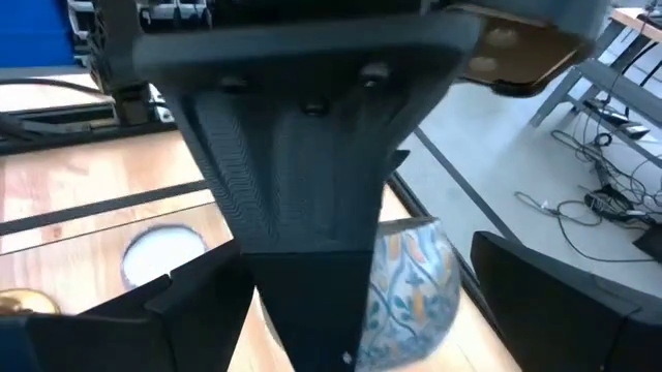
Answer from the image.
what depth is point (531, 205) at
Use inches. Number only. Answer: 76.6
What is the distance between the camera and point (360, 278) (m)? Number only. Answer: 0.069
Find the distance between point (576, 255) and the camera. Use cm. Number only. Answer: 176.7
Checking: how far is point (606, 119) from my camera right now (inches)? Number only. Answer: 95.6
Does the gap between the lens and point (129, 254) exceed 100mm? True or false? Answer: True.
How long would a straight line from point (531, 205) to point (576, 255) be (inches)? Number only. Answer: 13.6
